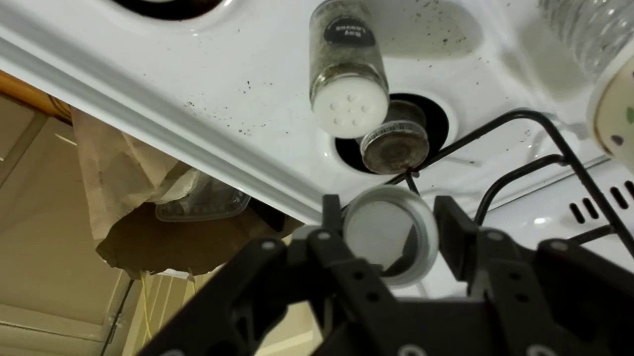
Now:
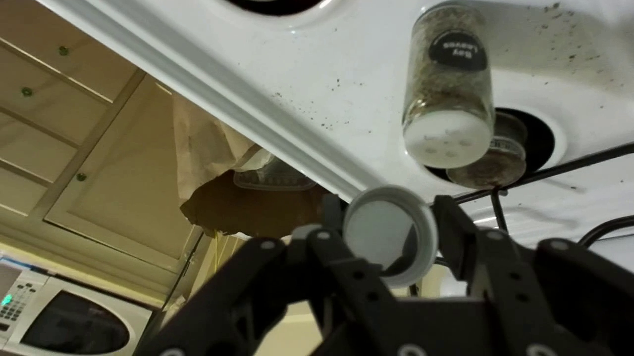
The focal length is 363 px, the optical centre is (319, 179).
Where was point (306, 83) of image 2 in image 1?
[218, 89]
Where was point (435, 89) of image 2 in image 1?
[333, 64]
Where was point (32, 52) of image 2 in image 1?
out of view
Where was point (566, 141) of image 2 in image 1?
[457, 119]
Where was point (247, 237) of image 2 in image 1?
[182, 273]
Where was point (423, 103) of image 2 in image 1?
[324, 77]
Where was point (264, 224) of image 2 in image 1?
[195, 259]
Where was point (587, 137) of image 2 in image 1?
[472, 112]
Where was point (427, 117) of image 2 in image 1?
[329, 87]
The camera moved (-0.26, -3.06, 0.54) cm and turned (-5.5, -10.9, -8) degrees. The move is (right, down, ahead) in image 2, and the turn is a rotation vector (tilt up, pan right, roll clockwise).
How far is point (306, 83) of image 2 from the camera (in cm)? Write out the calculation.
Match in image 1: (218, 89)
Lens distortion: small
Without the rotation = (218, 89) rotated by (5.5, 10.9, 8) degrees = (303, 46)
Parallax in y = 46 − 83 = -37 px
Pixels from centre = 46 − 179 = -133 px
Depth = (focal length × move down − pixels from centre × move ahead) / parallax = (363 × (-3.06) − (-133) × 0.54) / (-37) = (-1110.78 − (-71.82)) / (-37) = -1038.96 / (-37) = 28.1 cm
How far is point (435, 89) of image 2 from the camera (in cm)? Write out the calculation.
Match in image 1: (333, 64)
Lens distortion: small
Without the rotation = (333, 64) rotated by (5.5, 10.9, 8) degrees = (425, 28)
Parallax in y = 28 − 89 = -61 px
Pixels from centre = 28 − 179 = -151 px
Depth = (focal length × move down − pixels from centre × move ahead) / parallax = (363 × (-3.06) − (-151) × 0.54) / (-61) = (-1110.78 − (-81.54)) / (-61) = -1029.24 / (-61) = 16.9 cm
